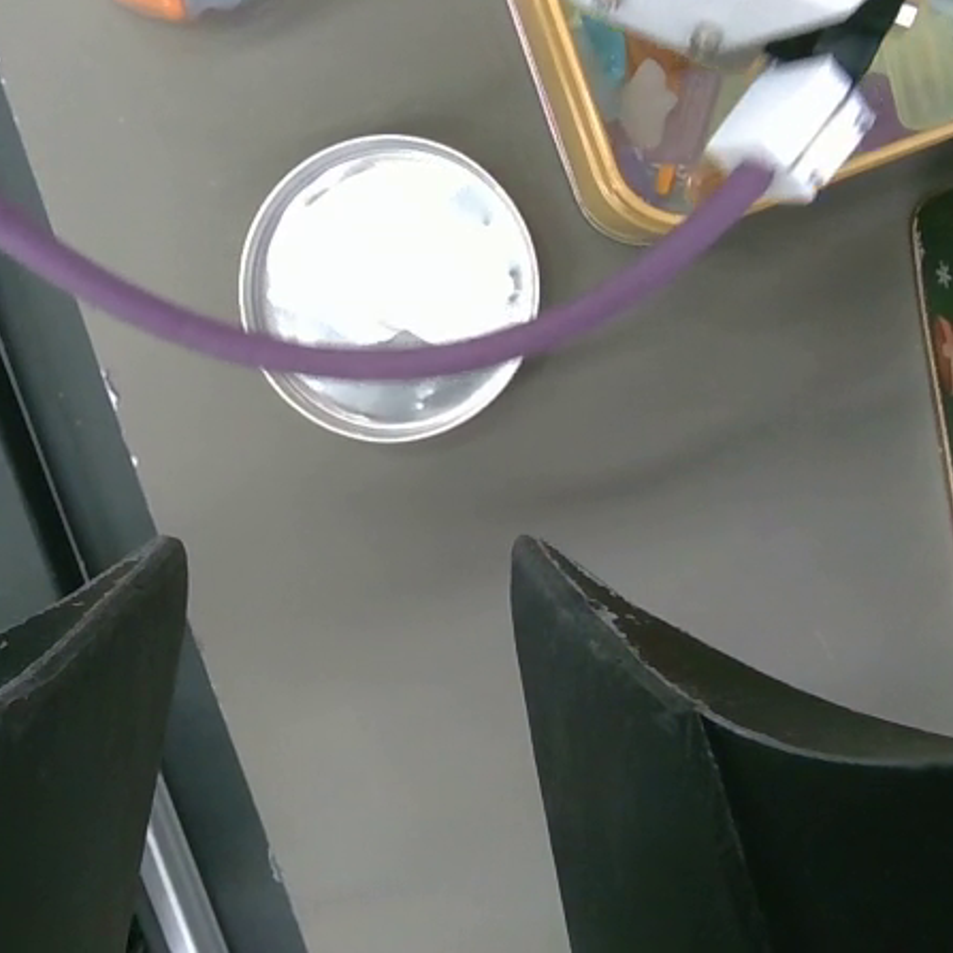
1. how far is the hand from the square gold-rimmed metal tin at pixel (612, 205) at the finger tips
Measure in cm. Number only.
12.6
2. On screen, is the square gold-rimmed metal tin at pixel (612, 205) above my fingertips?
yes
